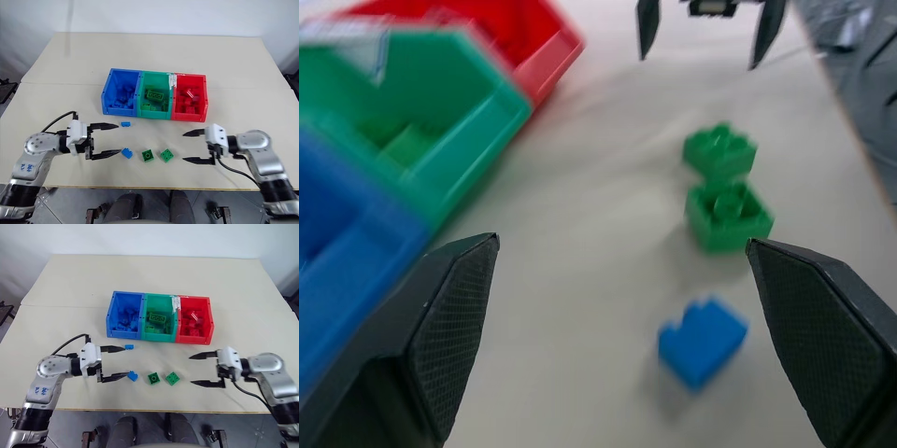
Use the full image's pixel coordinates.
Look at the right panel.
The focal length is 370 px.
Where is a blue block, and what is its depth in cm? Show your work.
Position in the image: (702, 341)
Endpoints: (670, 369), (729, 309)
Size in pixels = √((729 - 670)² + (369 - 309)²) = 84 px
Physical size ≈ 3.4 cm
Distance = focal length · physical size / size in pixels = 370 · 3.4 / 84 = 15.0 cm
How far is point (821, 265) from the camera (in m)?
0.075
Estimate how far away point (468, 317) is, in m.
0.078
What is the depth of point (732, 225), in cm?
18.1
